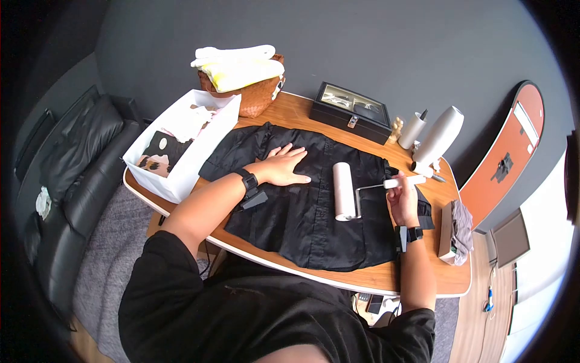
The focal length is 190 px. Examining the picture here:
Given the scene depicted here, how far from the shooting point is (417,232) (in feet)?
1.220

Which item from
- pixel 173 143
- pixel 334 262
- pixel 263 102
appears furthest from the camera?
pixel 263 102

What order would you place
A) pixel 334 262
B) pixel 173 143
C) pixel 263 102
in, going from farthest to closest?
pixel 263 102, pixel 173 143, pixel 334 262

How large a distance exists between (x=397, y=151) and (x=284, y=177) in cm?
53.1

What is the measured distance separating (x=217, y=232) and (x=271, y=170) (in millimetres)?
196

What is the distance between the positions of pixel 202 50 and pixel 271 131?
0.375 meters

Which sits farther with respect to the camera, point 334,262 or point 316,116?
point 316,116

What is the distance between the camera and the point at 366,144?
2.174 feet

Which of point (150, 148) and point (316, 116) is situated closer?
point (150, 148)

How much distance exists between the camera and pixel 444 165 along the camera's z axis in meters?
0.727

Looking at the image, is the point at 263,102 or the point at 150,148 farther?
the point at 263,102

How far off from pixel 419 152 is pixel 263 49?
0.711 m

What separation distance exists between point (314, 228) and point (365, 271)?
170 mm

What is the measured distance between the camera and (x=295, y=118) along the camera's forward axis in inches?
26.98

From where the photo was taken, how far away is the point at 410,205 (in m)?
0.401

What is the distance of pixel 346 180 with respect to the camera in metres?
0.496

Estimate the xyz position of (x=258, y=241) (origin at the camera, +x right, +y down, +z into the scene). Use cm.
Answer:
(-8.5, 14.4, 39.3)

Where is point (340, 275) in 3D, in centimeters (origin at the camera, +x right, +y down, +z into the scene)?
(10.2, 22.5, 37.3)

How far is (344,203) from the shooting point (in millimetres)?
453

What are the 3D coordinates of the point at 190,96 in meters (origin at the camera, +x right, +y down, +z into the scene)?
(-0.374, -0.284, 0.535)

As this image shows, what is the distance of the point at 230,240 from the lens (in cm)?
38.1

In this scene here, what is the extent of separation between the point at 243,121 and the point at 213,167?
0.773 ft

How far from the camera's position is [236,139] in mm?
536
